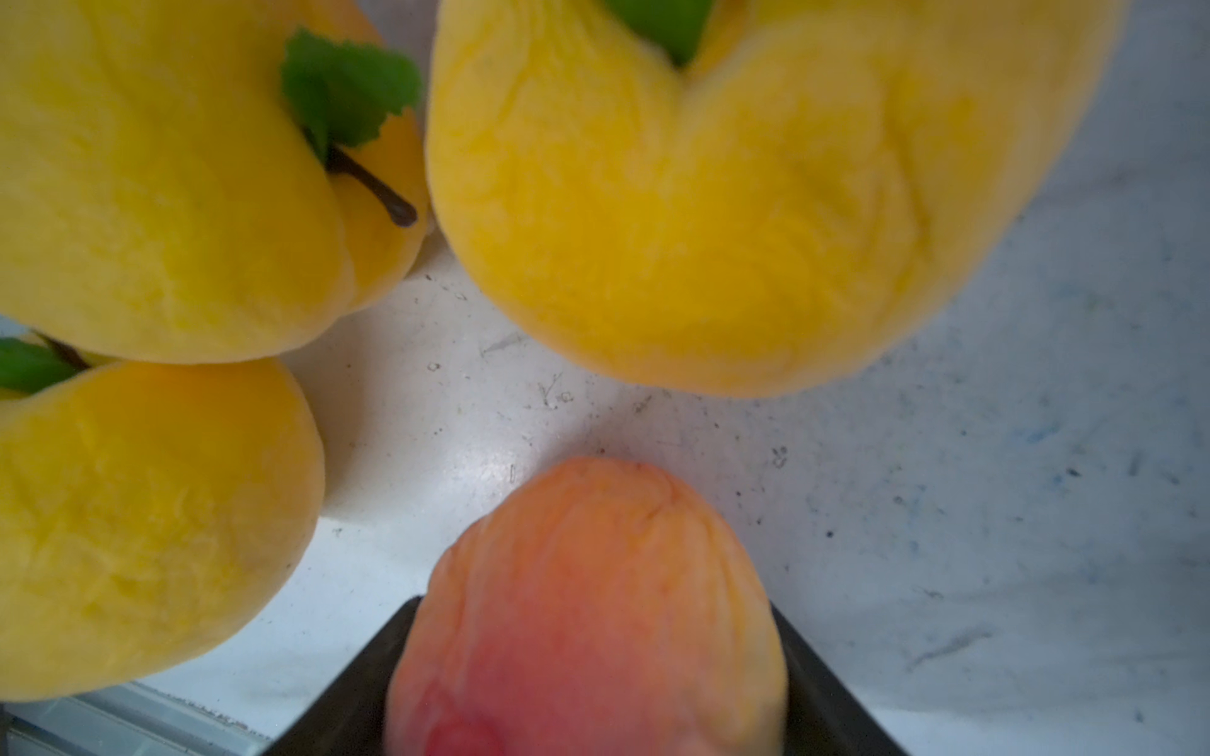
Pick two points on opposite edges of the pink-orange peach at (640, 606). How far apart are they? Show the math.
True size: about 5.6 cm
Edge pixels: (420, 606), (769, 606)
Apparent size = 769 - 420 = 349 px
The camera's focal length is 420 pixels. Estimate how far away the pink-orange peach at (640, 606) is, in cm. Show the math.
Depth = focal length * true size / apparent size = 420 * 5.6 / 349 = 6.7 cm
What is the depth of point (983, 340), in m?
0.09
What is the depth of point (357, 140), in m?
0.07
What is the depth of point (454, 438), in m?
0.12
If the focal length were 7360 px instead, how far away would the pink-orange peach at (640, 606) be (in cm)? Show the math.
Depth = focal length * true size / apparent size = 7360 * 5.6 / 349 = 118.1 cm
